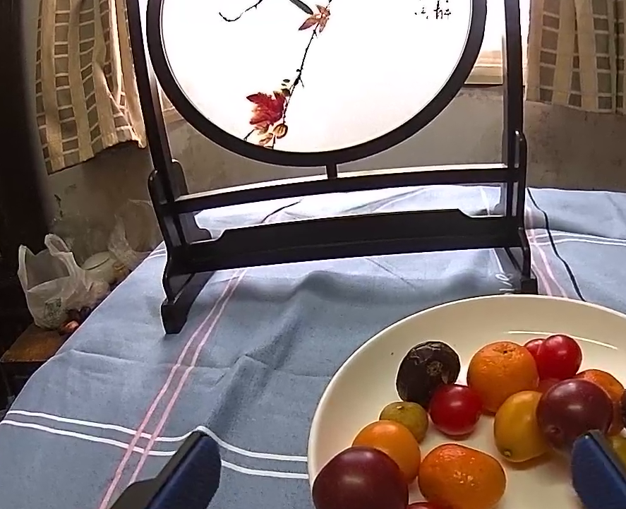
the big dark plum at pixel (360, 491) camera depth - 15 cm
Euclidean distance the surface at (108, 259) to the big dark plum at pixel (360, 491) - 124 cm
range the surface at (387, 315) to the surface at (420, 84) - 21 cm
